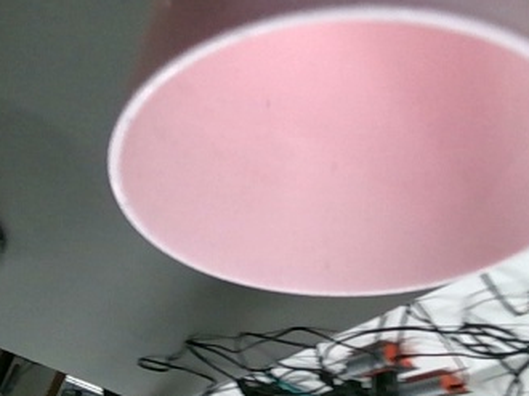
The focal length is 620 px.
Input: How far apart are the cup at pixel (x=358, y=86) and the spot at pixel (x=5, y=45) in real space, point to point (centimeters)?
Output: 48.9
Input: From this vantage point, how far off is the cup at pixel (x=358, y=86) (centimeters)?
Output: 15.1
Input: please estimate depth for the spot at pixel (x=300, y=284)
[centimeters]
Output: 12.9
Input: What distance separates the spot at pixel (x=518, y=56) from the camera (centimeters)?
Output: 11.3
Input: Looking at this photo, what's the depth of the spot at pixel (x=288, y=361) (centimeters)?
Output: 98.2
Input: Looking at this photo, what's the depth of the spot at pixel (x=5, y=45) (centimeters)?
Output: 55.8
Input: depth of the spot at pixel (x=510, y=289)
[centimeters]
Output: 69.3
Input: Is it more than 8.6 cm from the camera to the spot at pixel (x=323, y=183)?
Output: yes
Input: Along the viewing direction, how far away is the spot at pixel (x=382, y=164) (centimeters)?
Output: 13.8
